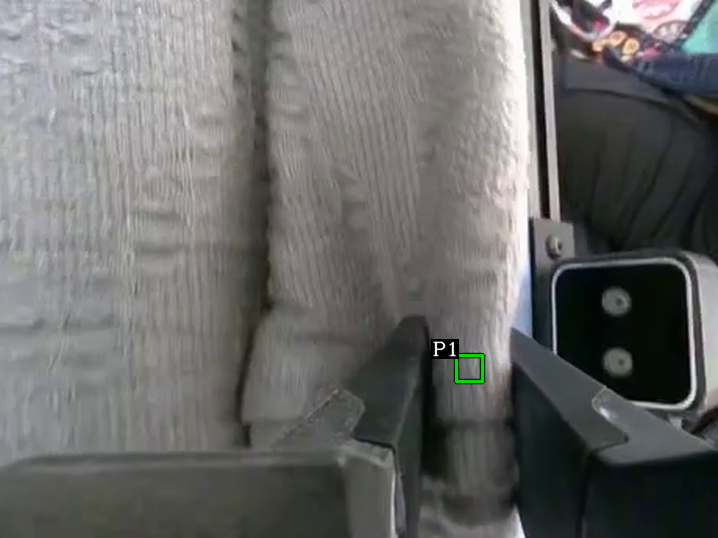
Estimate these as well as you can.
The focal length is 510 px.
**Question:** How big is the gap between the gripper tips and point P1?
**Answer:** Around 0.9 in.

